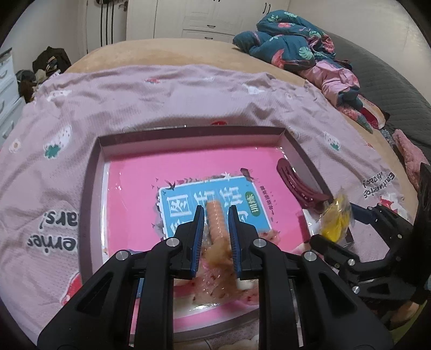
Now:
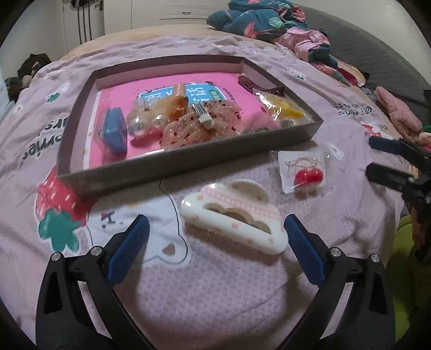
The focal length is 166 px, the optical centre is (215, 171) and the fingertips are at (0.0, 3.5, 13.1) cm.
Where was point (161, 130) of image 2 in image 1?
[195, 280]
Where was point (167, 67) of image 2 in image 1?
[194, 140]
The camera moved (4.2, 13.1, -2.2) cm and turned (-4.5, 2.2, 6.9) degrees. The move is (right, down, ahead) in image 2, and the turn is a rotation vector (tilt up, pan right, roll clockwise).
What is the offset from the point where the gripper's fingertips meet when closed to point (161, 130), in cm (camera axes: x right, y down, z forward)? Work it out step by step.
Same point in image 1: (195, 280)
Lens distortion: too large to triangulate
Estimated depth ~ 15.7 cm
Right of the camera ~ -5.4 cm
Down from the camera ~ -4.1 cm
Offset = (right, down, depth) - fingertips = (-5.4, -4.1, 15.7) - (0.0, 3.5, 13.1) = (-5.4, -7.6, 2.6) cm
If I closed now, would that point be between the fingertips? no
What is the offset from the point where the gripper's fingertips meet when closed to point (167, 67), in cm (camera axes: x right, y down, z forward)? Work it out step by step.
Same point in image 1: (194, 140)
Lens distortion: too large to triangulate
Estimated depth ~ 25.1 cm
Right of the camera ~ -8.8 cm
Down from the camera ~ -19.0 cm
Offset = (right, down, depth) - fingertips = (-8.8, -19.0, 25.1) - (0.0, 3.5, 13.1) = (-8.8, -22.5, 12.0) cm
If I closed now, would that point be between the fingertips? no
